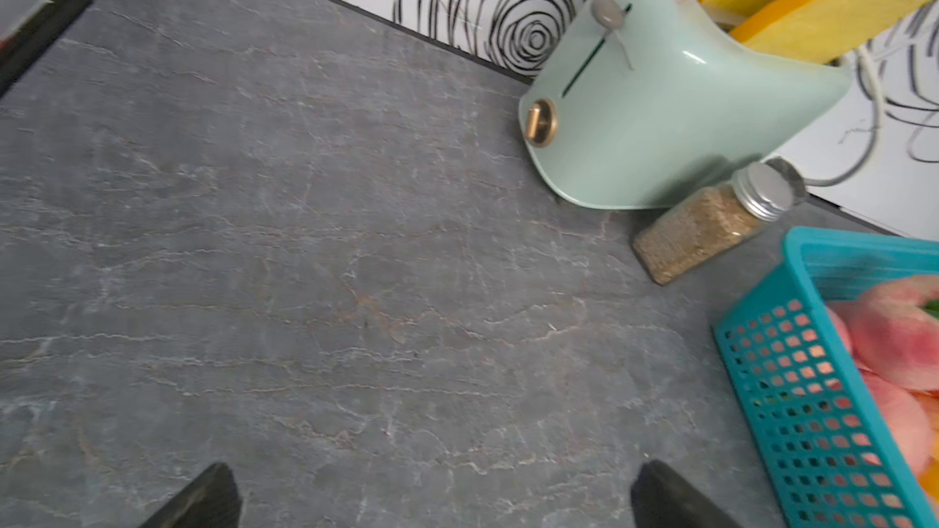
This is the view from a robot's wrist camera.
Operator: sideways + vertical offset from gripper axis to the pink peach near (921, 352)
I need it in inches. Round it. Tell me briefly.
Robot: Shift 14 in right and 4 in down.
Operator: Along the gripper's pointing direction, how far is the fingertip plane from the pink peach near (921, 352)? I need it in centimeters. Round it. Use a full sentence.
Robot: Along the tool axis, the pink peach near (921, 352) sits beyond the tool tip by 17 cm.
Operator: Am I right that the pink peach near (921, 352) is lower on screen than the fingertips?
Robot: No.
